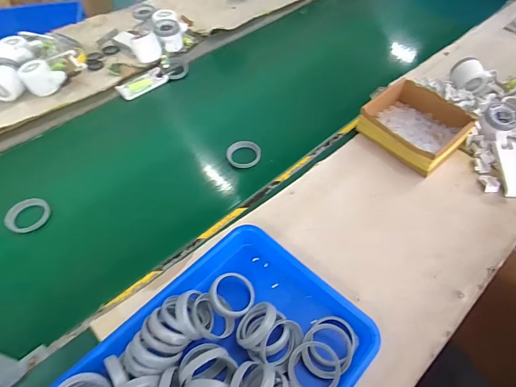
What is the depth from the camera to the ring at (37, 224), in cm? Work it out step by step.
Edge pixels: (4, 225), (50, 206)
Real size across the line of sight ≈ 8.0 cm
Size in pixels = √((50 − 4)² + (225 − 206)²) = 50 px
Focal length ≈ 350 px
Distance from the camera = focal length × real size ÷ size in pixels = 350 × 8.0 ÷ 50 = 56.0 cm
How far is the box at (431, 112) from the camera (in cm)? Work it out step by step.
Edge pixels: (375, 96), (454, 151)
Real size across the line of sight ≈ 17.6 cm
Size in pixels = √((454 − 375)² + (151 − 96)²) = 96 px
Distance from the camera = focal length × real size ÷ size in pixels = 350 × 17.6 ÷ 96 = 64.2 cm
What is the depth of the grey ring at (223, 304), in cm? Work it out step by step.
Edge pixels: (208, 295), (255, 295)
Real size across the line of sight ≈ 6.0 cm
Size in pixels = 255 − 208 = 47 px
Distance from the camera = focal length × real size ÷ size in pixels = 350 × 6.0 ÷ 47 = 44.7 cm
